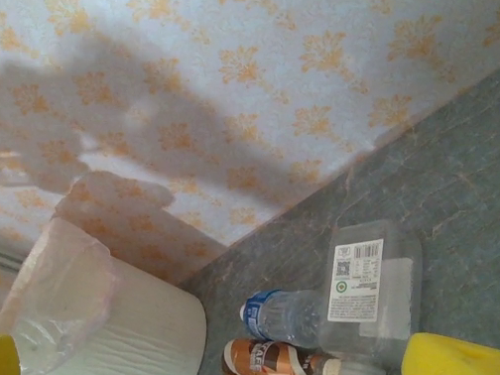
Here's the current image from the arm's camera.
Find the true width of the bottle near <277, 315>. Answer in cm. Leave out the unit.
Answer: 5.7
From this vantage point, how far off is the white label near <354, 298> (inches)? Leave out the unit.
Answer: 15.4
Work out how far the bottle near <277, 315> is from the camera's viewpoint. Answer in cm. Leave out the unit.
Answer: 44.8
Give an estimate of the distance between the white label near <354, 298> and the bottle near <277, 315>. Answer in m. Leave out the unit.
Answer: 0.096
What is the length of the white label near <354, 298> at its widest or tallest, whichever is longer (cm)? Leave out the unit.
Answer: 8.2
